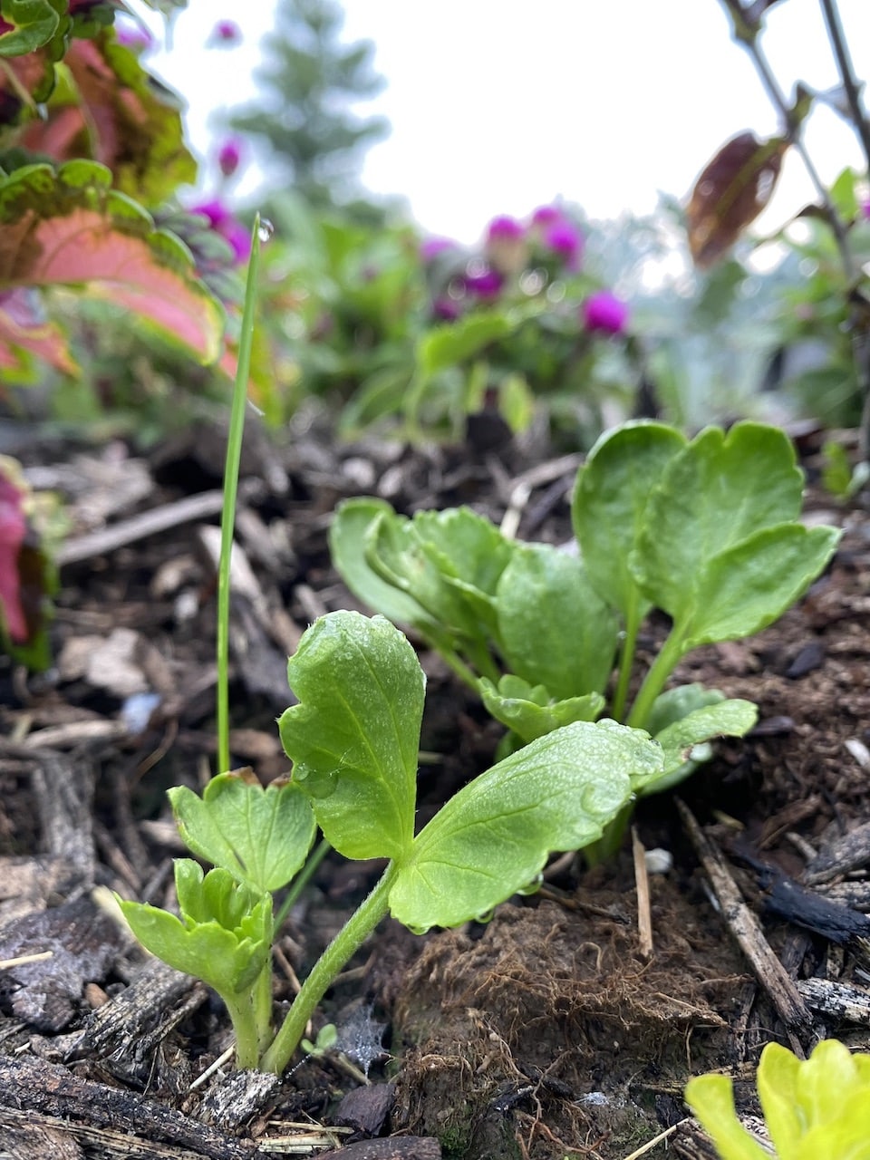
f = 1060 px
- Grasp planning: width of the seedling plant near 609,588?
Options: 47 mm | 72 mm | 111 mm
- 72 mm
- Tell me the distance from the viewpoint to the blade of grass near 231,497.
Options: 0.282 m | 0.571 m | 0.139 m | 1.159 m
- 0.139 m
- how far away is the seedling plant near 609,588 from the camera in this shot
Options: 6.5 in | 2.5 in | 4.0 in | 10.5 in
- 6.5 in
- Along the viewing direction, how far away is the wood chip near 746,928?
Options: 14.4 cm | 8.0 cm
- 14.4 cm
